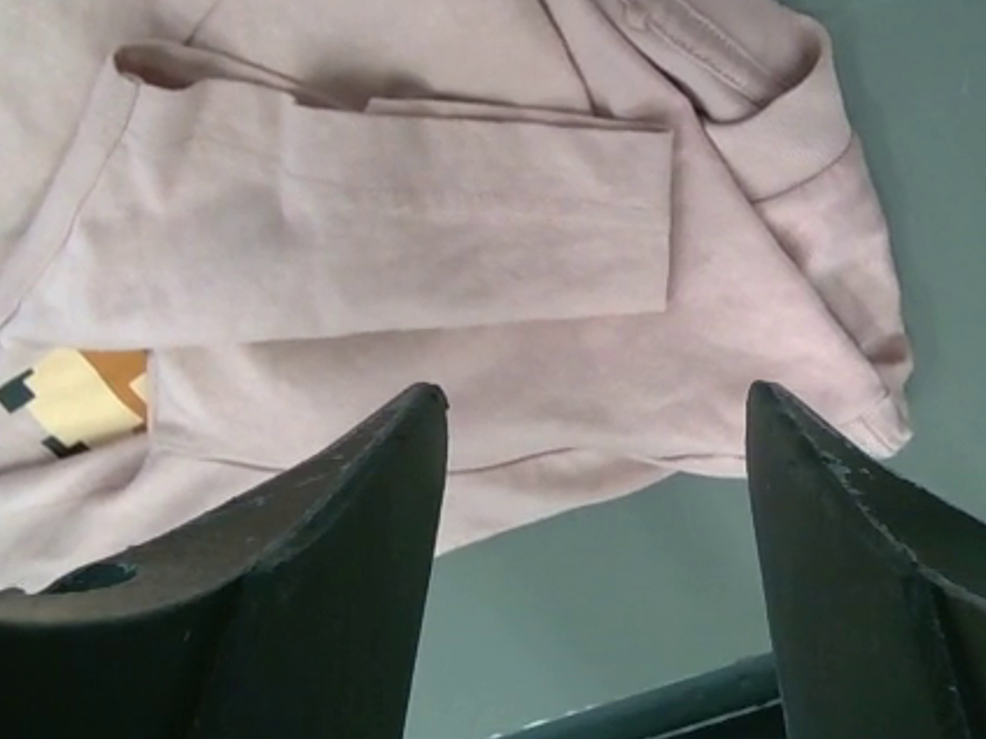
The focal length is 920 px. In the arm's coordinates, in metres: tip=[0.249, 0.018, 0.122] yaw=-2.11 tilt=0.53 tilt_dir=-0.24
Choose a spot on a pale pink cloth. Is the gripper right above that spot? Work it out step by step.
Pale pink cloth: at (320, 64)
Spot straight below the gripper: (659, 224)
Offset right in the image: about -0.090 m
Offset up in the image: about 0.037 m
Image right, in the arm's axes = (cos(yaw), sin(yaw)) = (cos(-2.11), sin(-2.11)) = (-0.513, -0.858)
Image up, in the arm's axes = (-sin(yaw), cos(yaw)) = (0.858, -0.513)
Move = offset right * image right + offset up * image up = -0.090 * (-0.513, -0.858) + 0.037 * (0.858, -0.513) = (0.078, 0.058) m
Goal = tip + move = (0.249, 0.018) + (0.078, 0.058) = (0.327, 0.076) m
Length of the move = sqrt(0.078^2 + 0.058^2) = 0.097 m
Lined up (within 0.02 m)? 0.097 >= 0.02, so no
